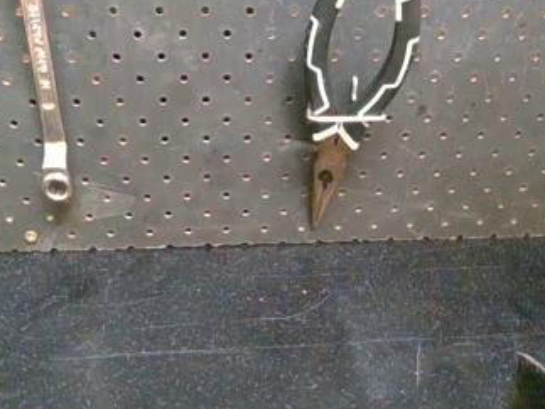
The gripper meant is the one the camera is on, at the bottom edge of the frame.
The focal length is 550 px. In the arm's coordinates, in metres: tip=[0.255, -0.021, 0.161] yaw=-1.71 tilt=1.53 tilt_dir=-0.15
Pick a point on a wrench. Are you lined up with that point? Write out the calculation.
Wrench: at (37, 44)
Where the gripper would land if lowered straight down: below the picture
Gap right in the picture ≈ -0.122 m
Gap up in the picture ≈ 0.230 m
Picture right, in the arm's axes = (cos(yaw), sin(yaw)) = (cos(-1.71), sin(-1.71)) = (-0.139, -0.990)
Picture up, in the arm's axes = (-sin(yaw), cos(yaw)) = (0.990, -0.139)
Move = gap right × picture right + gap up × picture up = -0.122 × (-0.139, -0.990) + 0.230 × (0.990, -0.139) = (0.245, 0.089) m
Target = tip + move = (0.255, -0.021) + (0.245, 0.089) = (0.500, 0.068) m
Distance to move = √(0.245² + 0.089²) = 0.261 m
Lined up (within 0.02 m)? 0.261 ≥ 0.02, so no
